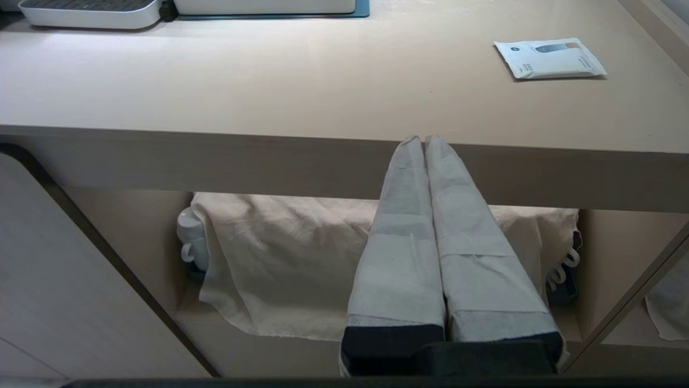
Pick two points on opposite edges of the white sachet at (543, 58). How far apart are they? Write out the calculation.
Actual size: about 12.0 cm
Endpoints: (505, 61), (595, 56)
Size in pixels = sqrt((595 - 505)^2 + (61 - 56)^2) = 90 px
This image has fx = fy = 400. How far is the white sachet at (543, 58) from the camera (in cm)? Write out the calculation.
Distance from the camera = focal length * actual size / size in pixels = 400 * 12.0 / 90 = 53.3 cm
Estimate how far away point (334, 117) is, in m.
0.440
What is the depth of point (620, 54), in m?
0.551
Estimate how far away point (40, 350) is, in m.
0.912
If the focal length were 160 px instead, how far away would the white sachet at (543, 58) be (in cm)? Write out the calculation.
Distance from the camera = focal length * actual size / size in pixels = 160 * 12.0 / 90 = 21.3 cm
